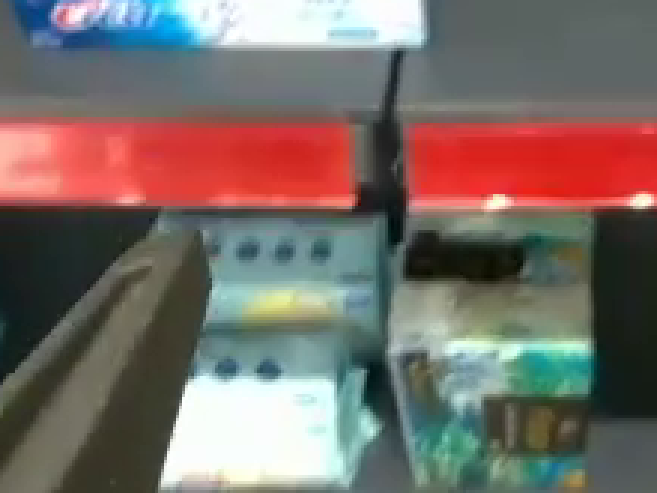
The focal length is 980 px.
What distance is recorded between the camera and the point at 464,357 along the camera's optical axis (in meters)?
0.622

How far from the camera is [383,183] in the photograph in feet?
1.535

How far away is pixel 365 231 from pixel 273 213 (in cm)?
8.4

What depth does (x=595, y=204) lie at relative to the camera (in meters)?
0.442

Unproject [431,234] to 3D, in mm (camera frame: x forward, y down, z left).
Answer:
(683, -8, -74)

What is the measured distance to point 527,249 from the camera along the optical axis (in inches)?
25.97

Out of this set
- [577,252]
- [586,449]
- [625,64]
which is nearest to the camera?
[625,64]

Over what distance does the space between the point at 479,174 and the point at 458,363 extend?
211 millimetres

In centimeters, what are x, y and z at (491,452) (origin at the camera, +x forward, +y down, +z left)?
(70.4, 15.2, -12.0)

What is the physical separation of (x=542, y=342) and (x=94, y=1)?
1.051ft

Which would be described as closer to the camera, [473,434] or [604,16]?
[604,16]

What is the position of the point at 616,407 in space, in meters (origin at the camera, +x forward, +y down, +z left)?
(0.782, 0.135, -0.241)

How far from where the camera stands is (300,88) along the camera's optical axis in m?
0.472

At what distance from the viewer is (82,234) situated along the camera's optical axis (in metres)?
0.907

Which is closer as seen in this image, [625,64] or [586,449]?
[625,64]

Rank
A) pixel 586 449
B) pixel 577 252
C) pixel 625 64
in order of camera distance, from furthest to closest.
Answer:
pixel 586 449
pixel 577 252
pixel 625 64

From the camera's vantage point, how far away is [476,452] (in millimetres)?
706

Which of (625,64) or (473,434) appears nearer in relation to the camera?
(625,64)

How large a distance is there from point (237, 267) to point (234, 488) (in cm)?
17.5

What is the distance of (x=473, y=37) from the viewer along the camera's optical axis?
0.482m

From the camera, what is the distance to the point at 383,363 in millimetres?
823

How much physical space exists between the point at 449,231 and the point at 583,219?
96 millimetres

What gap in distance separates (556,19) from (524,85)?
2.20 inches
